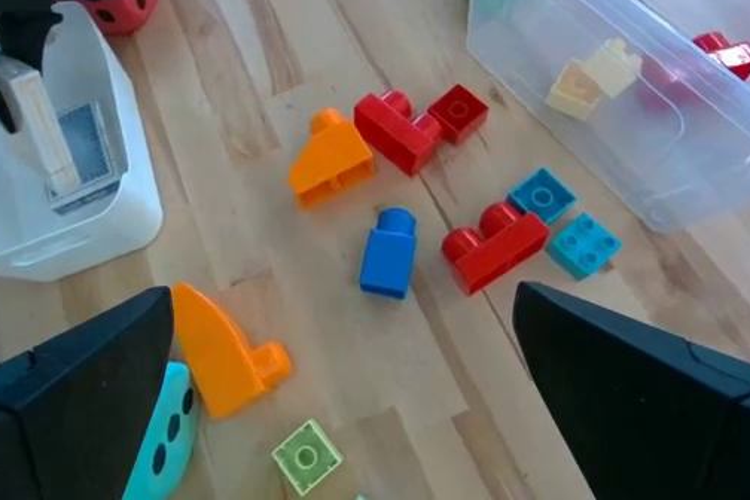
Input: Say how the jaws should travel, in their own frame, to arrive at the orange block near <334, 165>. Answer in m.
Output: Right by 0.007m, down by 0.024m and forward by 0.249m.
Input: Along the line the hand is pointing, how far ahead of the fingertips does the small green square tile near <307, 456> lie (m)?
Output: Around 0.139m.
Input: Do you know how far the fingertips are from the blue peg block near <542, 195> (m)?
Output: Around 0.276m.
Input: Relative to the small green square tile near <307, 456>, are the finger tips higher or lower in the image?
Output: Higher.
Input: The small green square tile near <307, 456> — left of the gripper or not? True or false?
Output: True.
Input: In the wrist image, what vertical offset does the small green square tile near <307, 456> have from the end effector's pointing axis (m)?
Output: Down by 0.184m.
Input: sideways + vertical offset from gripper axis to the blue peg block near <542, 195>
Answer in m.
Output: Right by 0.151m and down by 0.040m.
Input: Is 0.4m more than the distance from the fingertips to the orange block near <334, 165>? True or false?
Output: True.
